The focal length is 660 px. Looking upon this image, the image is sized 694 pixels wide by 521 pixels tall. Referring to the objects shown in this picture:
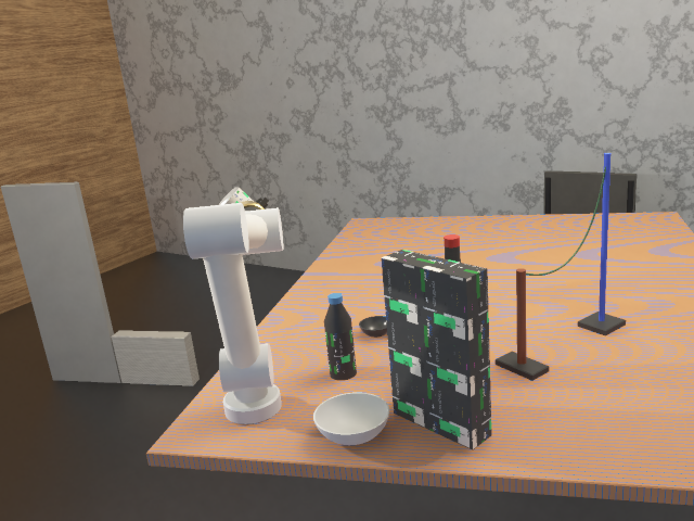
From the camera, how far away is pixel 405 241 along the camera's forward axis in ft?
7.333

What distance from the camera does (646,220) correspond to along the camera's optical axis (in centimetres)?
220.0

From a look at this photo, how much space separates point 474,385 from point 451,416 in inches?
3.23

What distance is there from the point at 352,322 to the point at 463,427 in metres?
0.584

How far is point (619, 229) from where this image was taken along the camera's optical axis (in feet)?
7.019

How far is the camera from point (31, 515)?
2431mm

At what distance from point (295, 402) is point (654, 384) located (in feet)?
2.283

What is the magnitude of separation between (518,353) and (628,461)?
0.338 m

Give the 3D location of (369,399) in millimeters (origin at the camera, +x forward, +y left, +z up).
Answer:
(1220, -41, -259)

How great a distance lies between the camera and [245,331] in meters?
1.183

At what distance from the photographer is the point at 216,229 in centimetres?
105.3

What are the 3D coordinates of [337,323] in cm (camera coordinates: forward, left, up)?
(133.3, 1.9, -12.9)

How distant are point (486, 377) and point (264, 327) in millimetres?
731

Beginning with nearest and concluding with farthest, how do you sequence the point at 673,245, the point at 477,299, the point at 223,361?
the point at 477,299
the point at 223,361
the point at 673,245

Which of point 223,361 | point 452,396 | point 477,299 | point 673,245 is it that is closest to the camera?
point 477,299

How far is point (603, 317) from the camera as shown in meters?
1.475

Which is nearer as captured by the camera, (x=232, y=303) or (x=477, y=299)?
(x=477, y=299)

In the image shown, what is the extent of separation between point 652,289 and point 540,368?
0.547m

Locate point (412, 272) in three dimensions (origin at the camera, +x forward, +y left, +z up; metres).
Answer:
(1.086, -0.109, -0.021)

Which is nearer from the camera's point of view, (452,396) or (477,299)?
(477,299)

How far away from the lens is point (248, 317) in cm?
117.7

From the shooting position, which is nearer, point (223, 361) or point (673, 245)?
point (223, 361)

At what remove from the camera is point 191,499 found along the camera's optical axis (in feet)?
7.924
